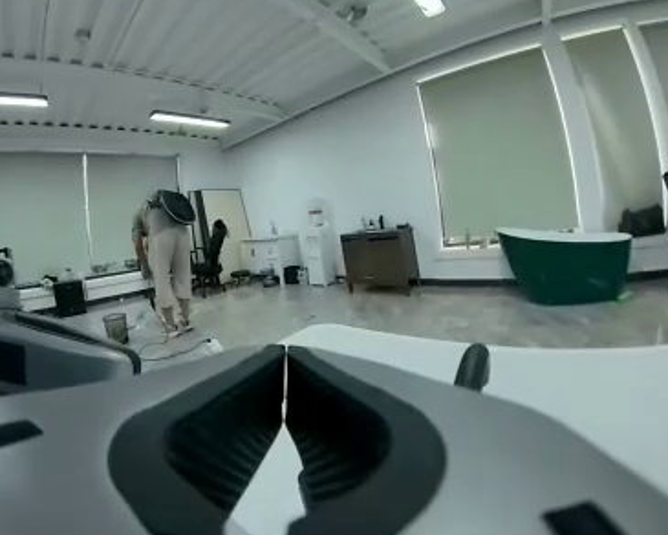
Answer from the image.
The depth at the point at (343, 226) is 13.9 ft.
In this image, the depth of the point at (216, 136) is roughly 16.2 ft.
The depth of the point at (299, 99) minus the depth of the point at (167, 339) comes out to 4.0 ft.
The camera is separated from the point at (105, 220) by 12.3 ft.
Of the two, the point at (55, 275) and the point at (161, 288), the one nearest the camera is the point at (161, 288).
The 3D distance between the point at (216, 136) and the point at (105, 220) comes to 9.4 ft.
